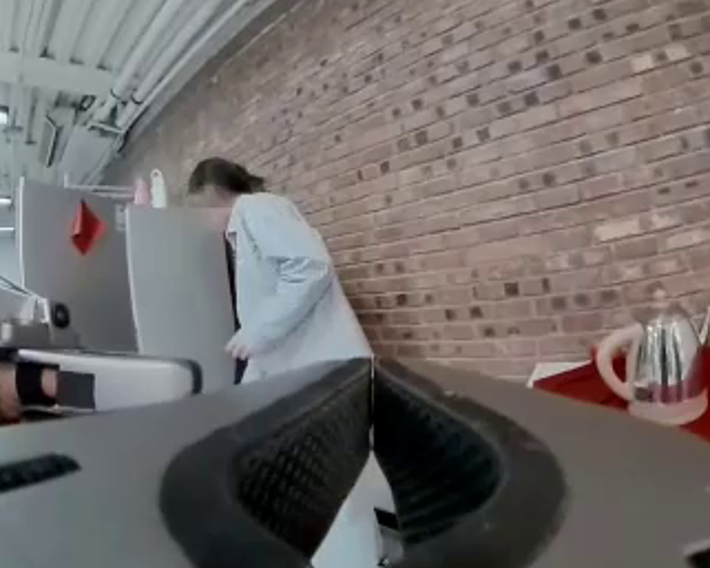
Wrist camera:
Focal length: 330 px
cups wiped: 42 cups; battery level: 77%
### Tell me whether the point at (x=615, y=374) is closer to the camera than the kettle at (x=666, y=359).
Nope.

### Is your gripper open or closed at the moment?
My gripper looks closed, with its two fingers meeting at the tips.

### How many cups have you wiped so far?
I have wiped 42 cups so far.

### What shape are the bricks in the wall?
The bricks are rectangular.

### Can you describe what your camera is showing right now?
A person in a light-coloured coat with dark hair tied back is standing by a brick wall, facing grey panels that look like fridge doors. A shiny metal kettle sits on a red surface to the right, and part of a white and black device with someone's hand or arm beside it is on the left. My dark gripper fingers fill the bottom of the view.

